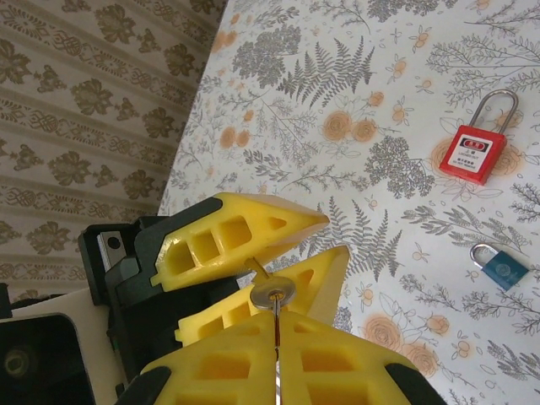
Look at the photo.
Which is the more faraway one, the red padlock located at (472, 152) or the surface at (94, 100)?
=> surface at (94, 100)
I want to know how far the blue padlock located at (504, 268) is from the camera. Give it in inches. Just the number.
=> 10.7
distance from camera to the key located at (272, 295)? Give it in inches. Just the number.
=> 4.2
